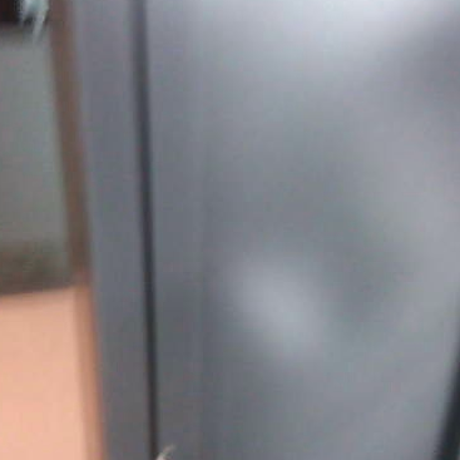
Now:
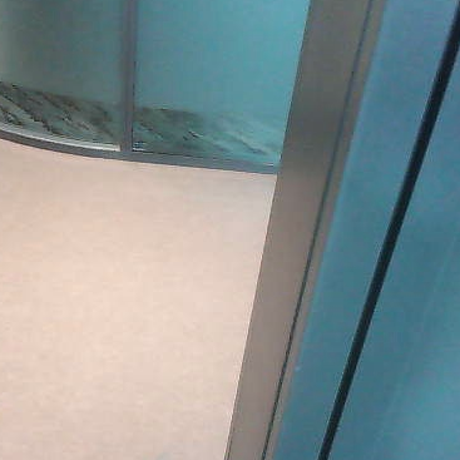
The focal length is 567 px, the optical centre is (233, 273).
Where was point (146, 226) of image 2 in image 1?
[13, 366]
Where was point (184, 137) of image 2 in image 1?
[37, 263]
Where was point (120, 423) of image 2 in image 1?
out of view
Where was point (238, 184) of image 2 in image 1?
hidden
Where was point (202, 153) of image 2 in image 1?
[58, 274]
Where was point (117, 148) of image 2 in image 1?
out of view
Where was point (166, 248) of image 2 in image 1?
[38, 386]
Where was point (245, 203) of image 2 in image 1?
hidden
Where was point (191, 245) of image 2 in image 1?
[63, 375]
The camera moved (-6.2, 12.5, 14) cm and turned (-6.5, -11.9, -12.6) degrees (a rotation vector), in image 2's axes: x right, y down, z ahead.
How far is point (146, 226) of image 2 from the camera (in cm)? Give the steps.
Match in image 1: (13, 366)
Lens distortion: small
Corrected for the turn = (13, 366) rotated by (6.5, 11.9, 12.6) degrees = (134, 263)
Shift in y = 263 - 226 = 37 px
Pixels from centre = 263 - 273 = -10 px
Depth = (focal length * move down - pixels from centre * move ahead) / shift = (567 * 12.5 - (-10) * 14) / 37 = (7087.5 - (-140)) / 37 = 7227.5 / 37 = 195.3 cm
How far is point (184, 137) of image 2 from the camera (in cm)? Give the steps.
Match in image 1: (37, 263)
Lens distortion: small
Corrected for the turn = (37, 263) rotated by (6.5, 11.9, 12.6) degrees = (173, 172)
Shift in y = 172 - 137 = 35 px
Pixels from centre = 172 - 273 = -101 px
Depth = (focal length * move down - pixels from centre * move ahead) / shift = (567 * 12.5 - (-101) * 14) / 35 = (7087.5 - (-1414)) / 35 = 8501.5 / 35 = 242.9 cm
